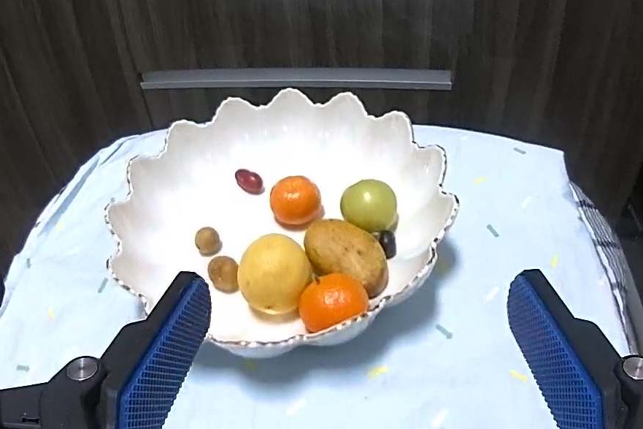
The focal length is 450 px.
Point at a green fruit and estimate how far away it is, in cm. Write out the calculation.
Location: (370, 202)
Endpoints: (340, 205), (396, 205)
Size in pixels = 396 - 340 = 56 px
Real size ≈ 4.6 cm
Depth = focal length * real size / size in pixels = 450 * 4.6 / 56 = 37.0 cm
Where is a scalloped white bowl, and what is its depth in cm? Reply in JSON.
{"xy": [183, 188], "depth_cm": 40.7}
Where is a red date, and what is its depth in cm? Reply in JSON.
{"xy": [248, 178], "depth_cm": 42.7}
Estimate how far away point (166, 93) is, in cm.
80.8
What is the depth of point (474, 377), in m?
0.278
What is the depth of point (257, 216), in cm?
40.9
